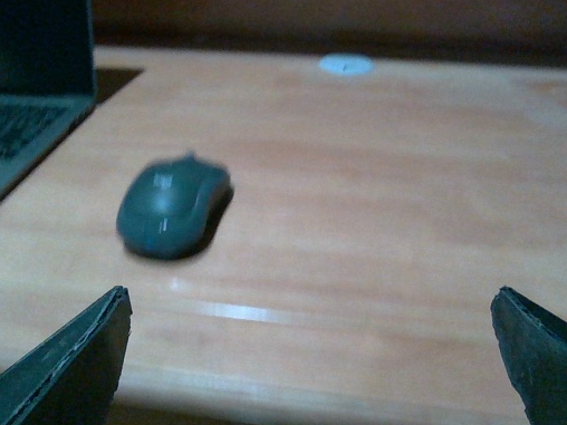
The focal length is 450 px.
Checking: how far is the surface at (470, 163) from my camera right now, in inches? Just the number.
14.9
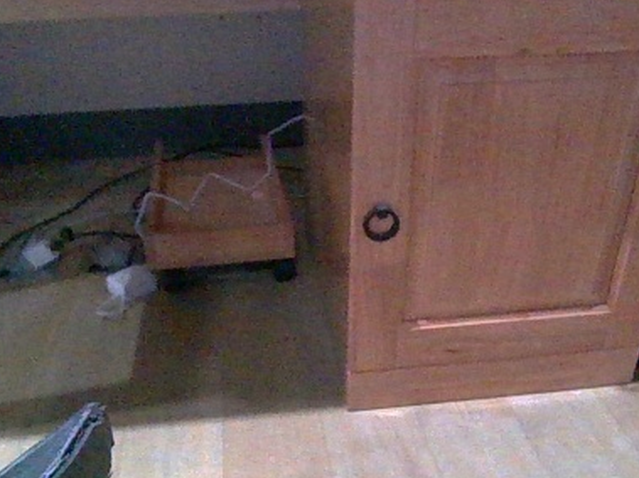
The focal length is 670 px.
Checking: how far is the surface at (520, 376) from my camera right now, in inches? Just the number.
34.6
